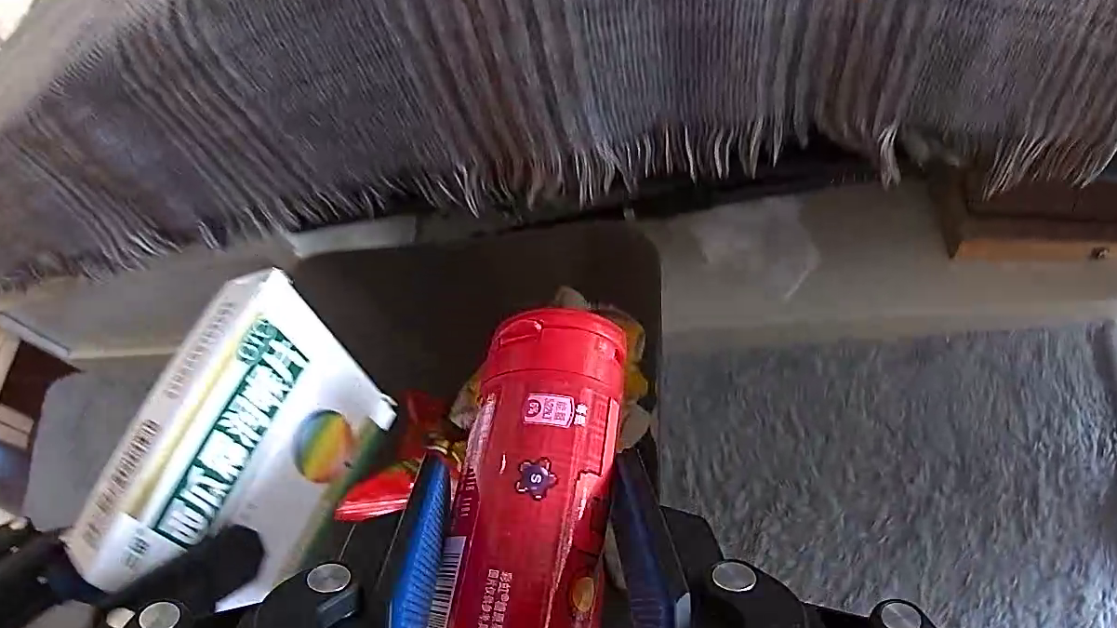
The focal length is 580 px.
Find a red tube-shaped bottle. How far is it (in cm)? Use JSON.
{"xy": [536, 521], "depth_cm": 10.4}
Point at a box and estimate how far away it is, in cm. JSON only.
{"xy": [229, 437], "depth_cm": 13.9}
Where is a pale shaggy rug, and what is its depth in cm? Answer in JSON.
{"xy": [898, 484], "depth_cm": 35.5}
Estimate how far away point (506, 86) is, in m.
0.18
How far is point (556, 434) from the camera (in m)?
0.11
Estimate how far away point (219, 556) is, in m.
0.13
